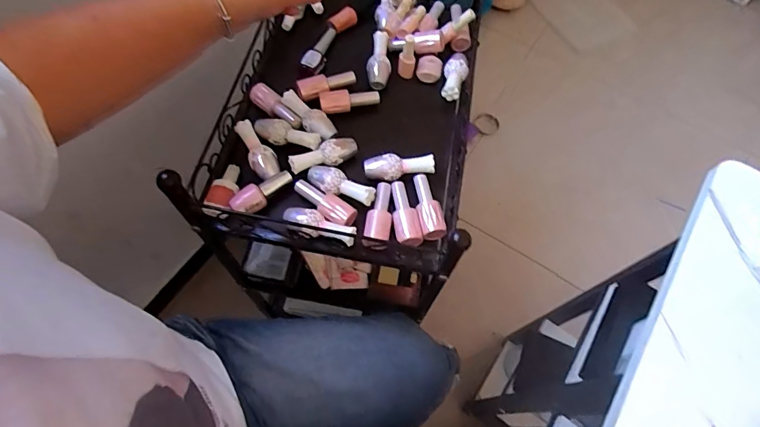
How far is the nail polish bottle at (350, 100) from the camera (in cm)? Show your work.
Opposite edges: (320, 104), (379, 96)
Physical span ≈ 8.7 cm
Apparent span = sqrt((379 - 320)^2 + (104 - 96)^2) = 60 px
Focal length ≈ 430 px
Distance from the camera = focal length * physical span / apparent span = 430 * 8.7 / 60 = 62.3 cm
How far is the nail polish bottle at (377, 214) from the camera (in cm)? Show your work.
Opposite edges: (384, 182), (375, 245)
Physical span ≈ 8.0 cm
Apparent span = sqrt((384 - 375)^2 + (245 - 182)^2) = 64 px
Distance from the camera = focal length * physical span / apparent span = 430 * 8.0 / 64 = 53.8 cm
